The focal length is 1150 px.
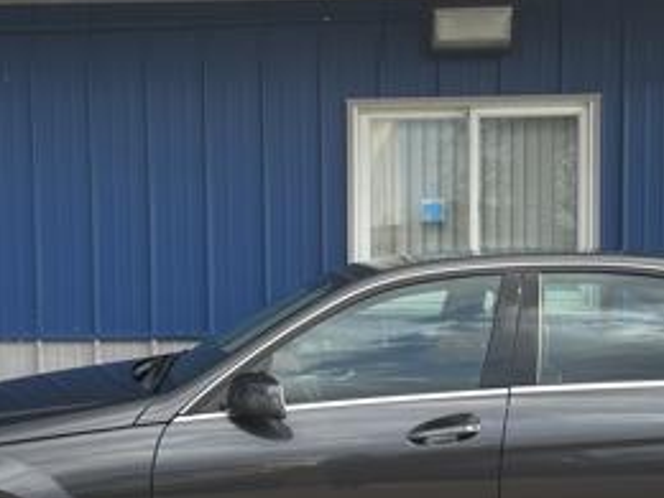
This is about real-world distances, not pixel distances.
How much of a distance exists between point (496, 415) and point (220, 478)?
97 centimetres

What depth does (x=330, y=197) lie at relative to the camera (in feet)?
22.2

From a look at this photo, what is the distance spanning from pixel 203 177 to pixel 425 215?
4.40 ft

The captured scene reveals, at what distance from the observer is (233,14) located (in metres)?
6.75

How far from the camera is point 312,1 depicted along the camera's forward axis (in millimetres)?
6733

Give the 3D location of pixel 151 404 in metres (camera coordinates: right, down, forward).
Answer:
(-0.63, 0.55, 4.02)

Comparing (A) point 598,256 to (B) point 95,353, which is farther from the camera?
(B) point 95,353

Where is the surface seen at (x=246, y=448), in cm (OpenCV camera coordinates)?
(-29, 68, 392)

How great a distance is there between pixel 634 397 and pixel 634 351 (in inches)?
7.1

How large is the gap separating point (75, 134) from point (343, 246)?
172cm

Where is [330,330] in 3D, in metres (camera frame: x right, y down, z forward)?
(-0.01, 0.29, 4.11)

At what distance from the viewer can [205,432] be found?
12.9 ft

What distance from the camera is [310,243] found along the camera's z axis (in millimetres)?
6765

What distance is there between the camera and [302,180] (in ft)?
22.2

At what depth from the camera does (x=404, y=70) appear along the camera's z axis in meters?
6.73

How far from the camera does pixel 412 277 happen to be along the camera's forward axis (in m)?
4.21

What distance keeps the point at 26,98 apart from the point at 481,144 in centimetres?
270

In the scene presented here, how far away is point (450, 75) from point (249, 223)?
4.77 ft

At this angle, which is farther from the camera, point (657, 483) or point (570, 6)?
point (570, 6)

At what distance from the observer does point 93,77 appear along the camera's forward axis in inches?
268

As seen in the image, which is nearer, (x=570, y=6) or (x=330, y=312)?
(x=330, y=312)
